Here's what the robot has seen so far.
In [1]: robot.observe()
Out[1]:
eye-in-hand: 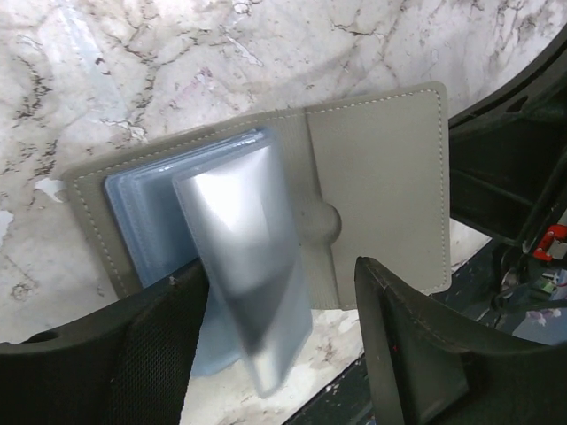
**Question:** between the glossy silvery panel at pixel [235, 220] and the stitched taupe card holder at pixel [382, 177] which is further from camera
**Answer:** the stitched taupe card holder

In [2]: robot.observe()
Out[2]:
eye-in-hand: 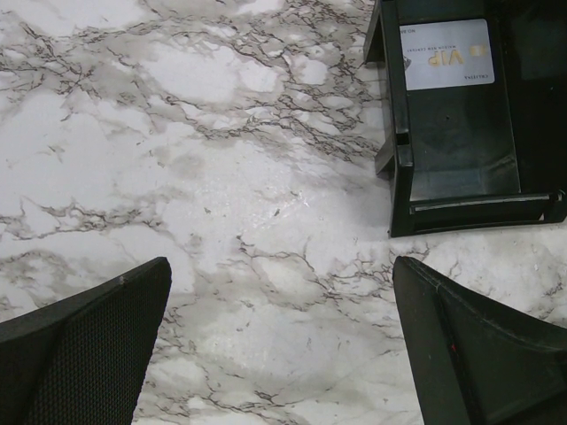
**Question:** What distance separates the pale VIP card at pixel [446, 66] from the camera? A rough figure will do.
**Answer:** 0.30 metres

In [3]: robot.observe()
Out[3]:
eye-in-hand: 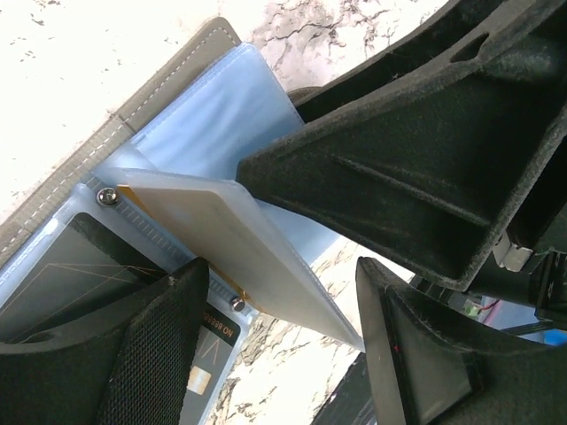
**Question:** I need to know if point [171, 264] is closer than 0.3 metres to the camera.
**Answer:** yep

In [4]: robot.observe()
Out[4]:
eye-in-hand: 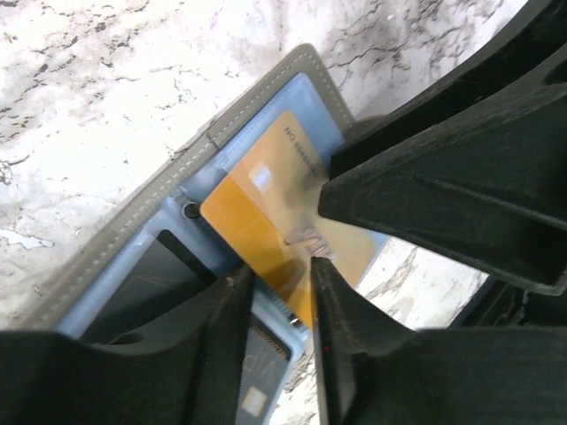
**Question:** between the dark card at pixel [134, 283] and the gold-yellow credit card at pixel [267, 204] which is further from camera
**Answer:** the gold-yellow credit card

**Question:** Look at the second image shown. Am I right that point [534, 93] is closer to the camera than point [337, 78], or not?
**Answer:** yep

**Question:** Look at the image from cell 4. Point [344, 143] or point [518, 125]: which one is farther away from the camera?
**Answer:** point [344, 143]

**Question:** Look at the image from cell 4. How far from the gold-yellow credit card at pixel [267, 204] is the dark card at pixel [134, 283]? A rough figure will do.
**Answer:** 0.05 metres

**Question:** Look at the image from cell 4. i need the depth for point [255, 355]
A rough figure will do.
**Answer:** 0.15 metres

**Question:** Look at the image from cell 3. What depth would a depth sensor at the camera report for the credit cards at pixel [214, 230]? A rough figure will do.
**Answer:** 0.12 metres

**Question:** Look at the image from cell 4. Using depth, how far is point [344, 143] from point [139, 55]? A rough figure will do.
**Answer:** 0.08 metres

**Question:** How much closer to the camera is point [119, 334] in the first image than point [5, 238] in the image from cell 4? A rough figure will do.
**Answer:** 0.03 metres

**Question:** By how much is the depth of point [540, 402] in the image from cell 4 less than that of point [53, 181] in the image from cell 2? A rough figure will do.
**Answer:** 0.29 metres

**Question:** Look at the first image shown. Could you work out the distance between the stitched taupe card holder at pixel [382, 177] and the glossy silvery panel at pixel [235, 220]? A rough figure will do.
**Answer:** 0.07 metres

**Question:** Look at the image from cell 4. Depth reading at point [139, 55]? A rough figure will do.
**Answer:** 0.12 metres

